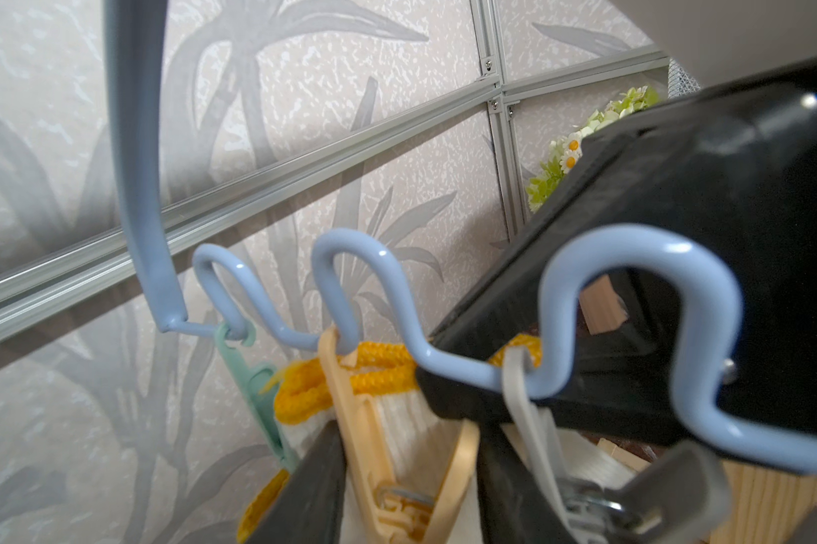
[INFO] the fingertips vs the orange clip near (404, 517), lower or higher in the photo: higher
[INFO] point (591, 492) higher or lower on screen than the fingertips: lower
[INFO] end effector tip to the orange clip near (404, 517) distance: 1.8 cm
